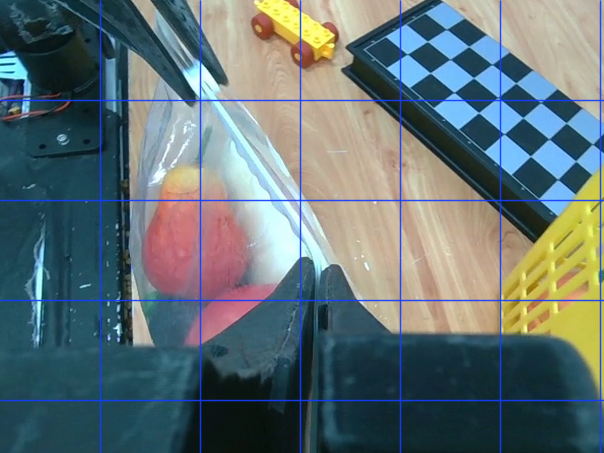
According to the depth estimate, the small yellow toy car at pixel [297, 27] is 20 in from the camera.
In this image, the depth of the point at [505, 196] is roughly 17 in.
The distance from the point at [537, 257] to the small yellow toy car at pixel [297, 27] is 14 in.
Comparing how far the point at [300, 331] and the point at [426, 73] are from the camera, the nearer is the point at [300, 331].
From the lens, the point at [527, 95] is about 18 in away.
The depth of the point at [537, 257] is 13 in.
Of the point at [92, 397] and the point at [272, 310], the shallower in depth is the point at [92, 397].
